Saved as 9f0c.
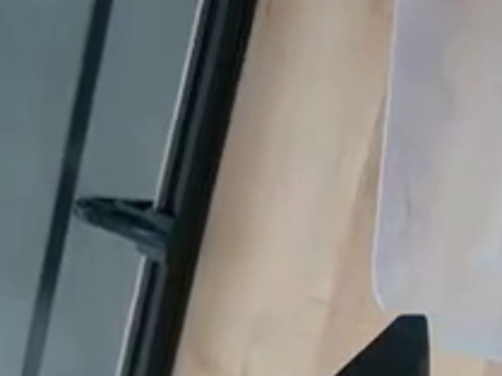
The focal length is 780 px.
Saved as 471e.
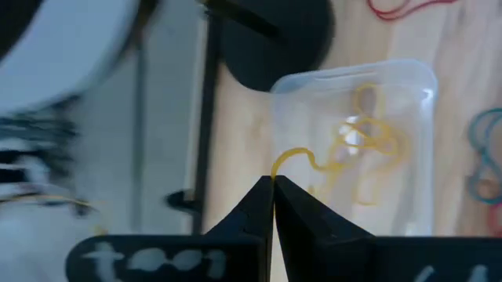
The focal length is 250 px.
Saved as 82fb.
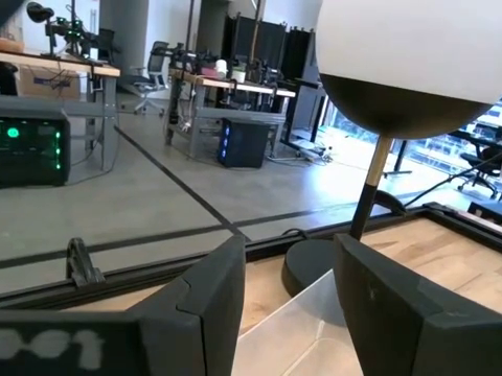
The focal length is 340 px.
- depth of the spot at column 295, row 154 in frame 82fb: 4730 millimeters
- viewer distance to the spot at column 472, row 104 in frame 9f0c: 325 millimeters
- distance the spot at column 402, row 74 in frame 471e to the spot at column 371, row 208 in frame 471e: 153 millimeters
